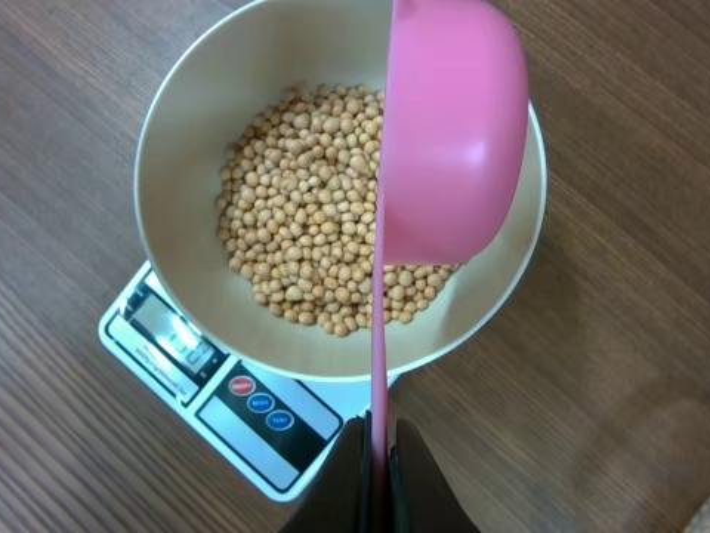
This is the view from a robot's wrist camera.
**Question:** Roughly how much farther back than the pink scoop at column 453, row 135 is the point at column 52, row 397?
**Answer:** 19.0 cm.

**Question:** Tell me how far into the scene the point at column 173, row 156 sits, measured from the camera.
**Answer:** 21.9 cm.

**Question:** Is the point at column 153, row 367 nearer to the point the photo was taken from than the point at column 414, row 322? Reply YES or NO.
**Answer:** NO.

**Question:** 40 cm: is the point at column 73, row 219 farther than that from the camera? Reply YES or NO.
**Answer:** NO.

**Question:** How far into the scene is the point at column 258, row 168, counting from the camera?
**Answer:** 24.5 cm.

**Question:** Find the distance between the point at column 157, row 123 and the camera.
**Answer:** 20.7 cm.

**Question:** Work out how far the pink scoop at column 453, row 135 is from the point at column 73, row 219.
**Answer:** 28.4 cm.

